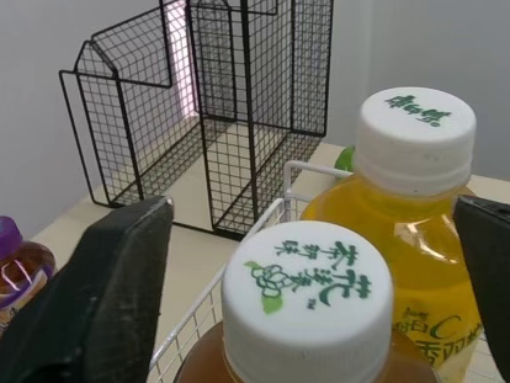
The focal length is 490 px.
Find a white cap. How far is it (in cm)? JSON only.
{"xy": [308, 293], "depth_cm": 7.9}
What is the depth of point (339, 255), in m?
0.09
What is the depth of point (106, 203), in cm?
60.9
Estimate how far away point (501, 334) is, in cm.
8.3
